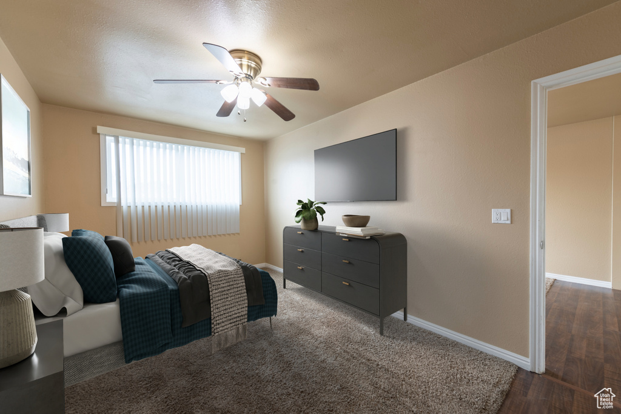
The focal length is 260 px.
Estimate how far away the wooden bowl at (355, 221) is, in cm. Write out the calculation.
Endpoints: (341, 218), (369, 219)
Physical size ≈ 29.2 cm
Apparent size = √((369 - 341)² + (219 - 218)²) = 28 px
Depth = focal length · physical size / apparent size = 260 · 29.2 / 28 = 271.1 cm
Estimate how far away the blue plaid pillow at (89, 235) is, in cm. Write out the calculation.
Endpoints: (71, 232), (104, 237)
Physical size ≈ 29.8 cm
Apparent size = √((104 - 71)² + (237 - 232)²) = 33 px
Depth = focal length · physical size / apparent size = 260 · 29.8 / 33 = 234.8 cm
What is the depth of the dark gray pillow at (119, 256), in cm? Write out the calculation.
Endpoints: (105, 235), (118, 277)
Physical size ≈ 36.1 cm
Apparent size = √((118 - 105)² + (277 - 235)²) = 44 px
Depth = focal length · physical size / apparent size = 260 · 36.1 / 44 = 213.3 cm
